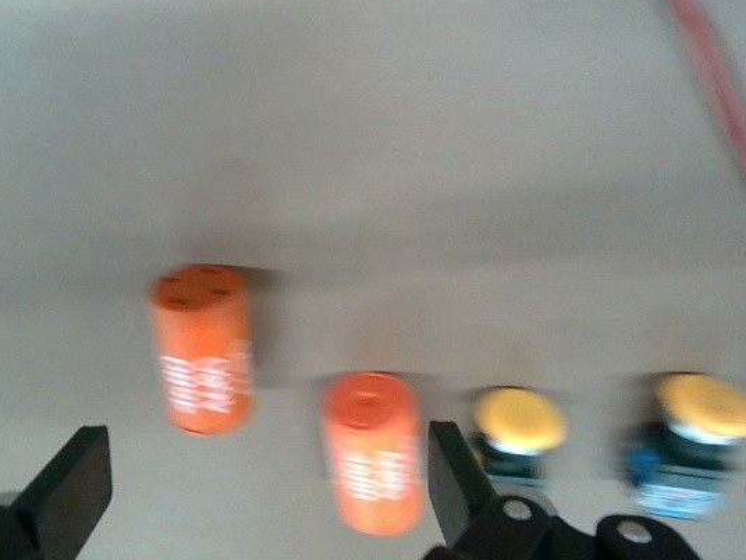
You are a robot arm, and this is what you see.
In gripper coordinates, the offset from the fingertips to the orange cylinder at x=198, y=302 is 4.1 centimeters to the left, 2.0 centimeters up and 9.5 centimeters forward.
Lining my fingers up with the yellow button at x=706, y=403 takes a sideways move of 21.1 centimeters to the right.
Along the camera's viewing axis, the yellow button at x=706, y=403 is 26.8 centimeters out.
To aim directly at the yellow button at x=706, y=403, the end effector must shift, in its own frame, down.
